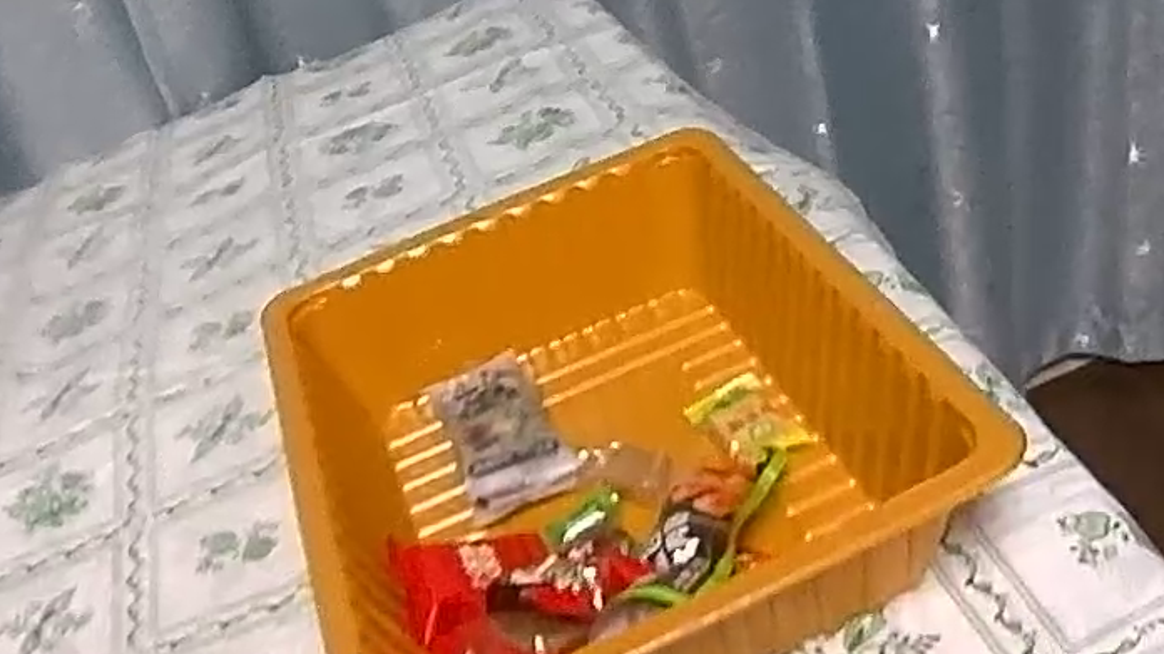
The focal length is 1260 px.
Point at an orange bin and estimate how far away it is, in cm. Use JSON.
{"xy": [658, 273], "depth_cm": 57.1}
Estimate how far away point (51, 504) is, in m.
0.551
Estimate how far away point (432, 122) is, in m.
0.775
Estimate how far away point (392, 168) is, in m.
0.742
